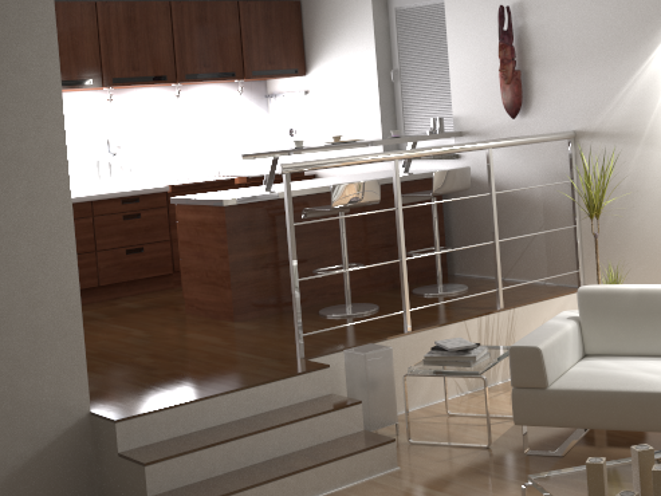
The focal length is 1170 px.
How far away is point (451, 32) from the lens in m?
8.41

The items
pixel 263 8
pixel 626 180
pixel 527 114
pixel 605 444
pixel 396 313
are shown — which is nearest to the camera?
pixel 605 444

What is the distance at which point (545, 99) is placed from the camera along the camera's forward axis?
7.76 meters

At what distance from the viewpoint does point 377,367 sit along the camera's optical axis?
20.6ft

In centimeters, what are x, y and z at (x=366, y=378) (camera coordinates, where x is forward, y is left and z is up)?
(625, -20, -68)

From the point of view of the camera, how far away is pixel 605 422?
18.0 feet

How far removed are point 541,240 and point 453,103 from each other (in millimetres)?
1246

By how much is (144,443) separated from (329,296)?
2683 millimetres

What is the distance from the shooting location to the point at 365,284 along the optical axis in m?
8.24

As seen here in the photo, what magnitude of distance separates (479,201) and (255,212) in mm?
1732

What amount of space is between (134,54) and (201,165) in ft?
4.64

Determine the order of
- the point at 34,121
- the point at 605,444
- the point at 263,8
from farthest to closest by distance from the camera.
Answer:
the point at 263,8, the point at 605,444, the point at 34,121

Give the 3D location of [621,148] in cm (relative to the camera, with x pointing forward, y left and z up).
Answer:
(730, -184, 63)

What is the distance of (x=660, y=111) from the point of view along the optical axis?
7009mm

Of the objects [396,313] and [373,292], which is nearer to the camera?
[396,313]

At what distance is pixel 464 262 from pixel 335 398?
282cm

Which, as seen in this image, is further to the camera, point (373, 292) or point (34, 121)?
point (373, 292)

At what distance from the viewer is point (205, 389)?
5899mm

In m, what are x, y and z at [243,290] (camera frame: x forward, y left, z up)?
(7.65, 0.55, -0.26)

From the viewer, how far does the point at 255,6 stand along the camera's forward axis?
9559mm

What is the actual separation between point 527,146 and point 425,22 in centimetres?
148

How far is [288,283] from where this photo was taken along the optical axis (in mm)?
7855

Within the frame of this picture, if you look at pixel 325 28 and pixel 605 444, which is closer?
pixel 605 444
